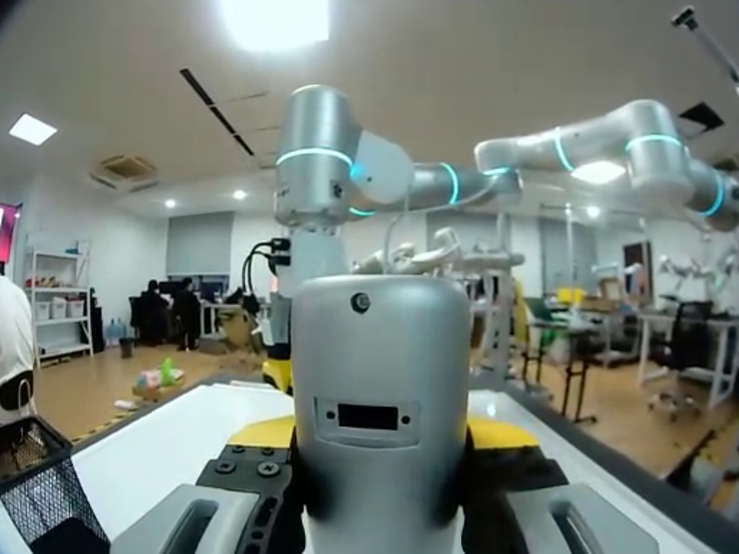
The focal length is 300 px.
### Could you tell me how far apart the probe at (381, 351) and the surface at (635, 358) really are?
4.76 m

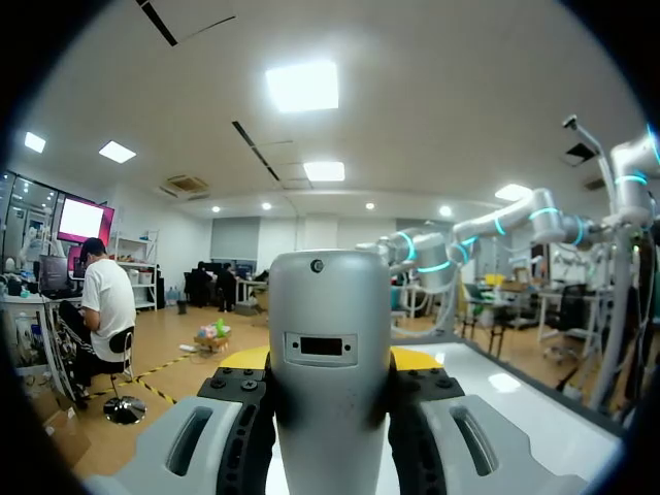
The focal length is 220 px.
### Could you tell me how far apart the probe at (330, 352) and the surface at (147, 278) really are?
5.16 m

